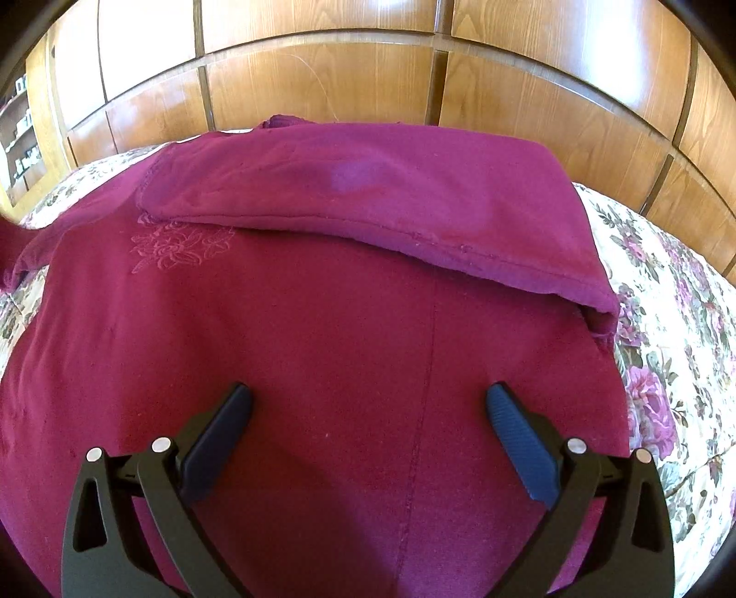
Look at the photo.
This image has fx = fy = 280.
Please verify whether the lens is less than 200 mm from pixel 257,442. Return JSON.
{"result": true}
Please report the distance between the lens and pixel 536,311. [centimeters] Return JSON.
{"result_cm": 12.1}
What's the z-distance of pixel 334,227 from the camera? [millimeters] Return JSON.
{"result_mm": 135}
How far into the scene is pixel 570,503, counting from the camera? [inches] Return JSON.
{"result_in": 1.6}
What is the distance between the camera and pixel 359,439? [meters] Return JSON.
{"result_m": 0.089}
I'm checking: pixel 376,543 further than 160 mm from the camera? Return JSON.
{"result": false}
